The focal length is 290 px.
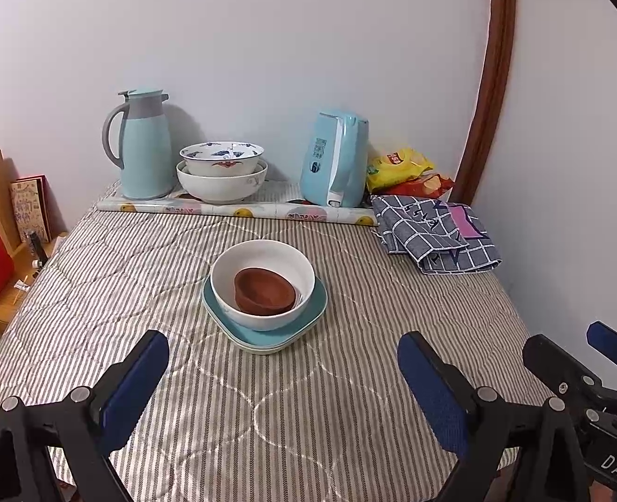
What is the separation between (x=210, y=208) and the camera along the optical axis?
1.741 ft

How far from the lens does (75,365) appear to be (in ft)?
0.806

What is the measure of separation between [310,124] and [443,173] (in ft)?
1.415

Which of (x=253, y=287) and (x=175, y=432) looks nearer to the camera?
(x=175, y=432)

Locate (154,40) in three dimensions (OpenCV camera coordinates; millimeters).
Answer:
(-336, -482, 450)

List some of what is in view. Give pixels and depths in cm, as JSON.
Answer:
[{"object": "small brown bowl", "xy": [263, 291], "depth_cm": 33.5}, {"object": "teal thermos jug", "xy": [143, 148], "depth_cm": 49.0}, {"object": "folded checked cloth", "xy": [433, 232], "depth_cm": 53.9}, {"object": "white bowl", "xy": [262, 255], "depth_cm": 37.0}, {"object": "striped table cover", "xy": [204, 396], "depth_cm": 27.0}, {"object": "teal kettle", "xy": [337, 159], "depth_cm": 54.0}]

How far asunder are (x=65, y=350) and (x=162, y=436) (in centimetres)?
18.1

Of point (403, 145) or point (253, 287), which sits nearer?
point (253, 287)

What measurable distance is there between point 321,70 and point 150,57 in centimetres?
40.1

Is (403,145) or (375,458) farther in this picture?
(403,145)

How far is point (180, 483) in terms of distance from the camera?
18.6 cm

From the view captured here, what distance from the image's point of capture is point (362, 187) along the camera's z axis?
2.032 feet

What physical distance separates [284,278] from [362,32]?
59.1 centimetres

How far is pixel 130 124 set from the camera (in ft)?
1.502

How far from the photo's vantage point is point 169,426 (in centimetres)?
23.1

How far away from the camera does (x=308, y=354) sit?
1.106 feet

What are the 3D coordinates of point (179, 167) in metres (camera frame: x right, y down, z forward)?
(-0.268, -0.177, 0.543)

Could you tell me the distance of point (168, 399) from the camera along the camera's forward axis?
0.256 m
